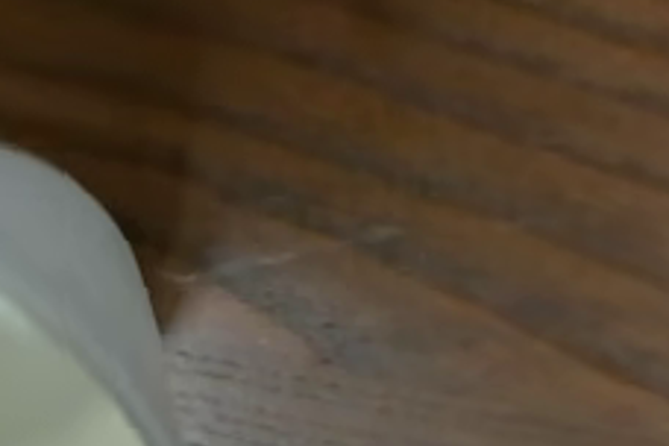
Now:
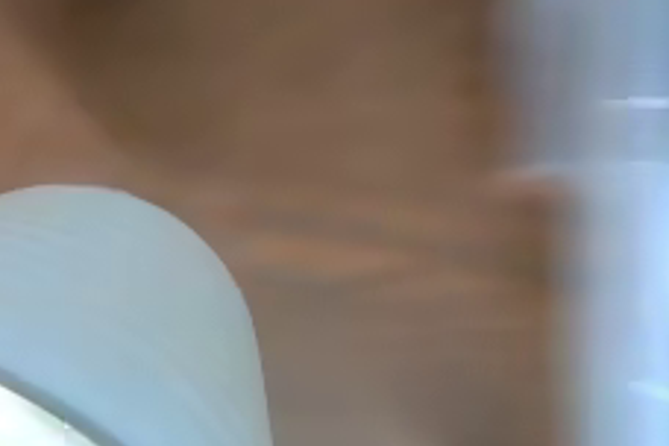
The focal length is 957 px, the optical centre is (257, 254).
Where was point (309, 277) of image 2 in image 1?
out of view
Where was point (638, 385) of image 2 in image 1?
out of view
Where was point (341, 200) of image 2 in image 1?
out of view
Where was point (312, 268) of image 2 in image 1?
out of view
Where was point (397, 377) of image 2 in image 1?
out of view
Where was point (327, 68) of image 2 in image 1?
out of view
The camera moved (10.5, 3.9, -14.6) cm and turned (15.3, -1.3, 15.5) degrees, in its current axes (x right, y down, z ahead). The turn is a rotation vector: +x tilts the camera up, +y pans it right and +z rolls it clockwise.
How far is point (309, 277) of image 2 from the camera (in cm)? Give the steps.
Match in image 1: out of view, so can't triangulate
Depth ≈ 30.2 cm
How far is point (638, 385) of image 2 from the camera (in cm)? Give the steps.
Match in image 1: out of view, so can't triangulate
Depth ≈ 30.6 cm
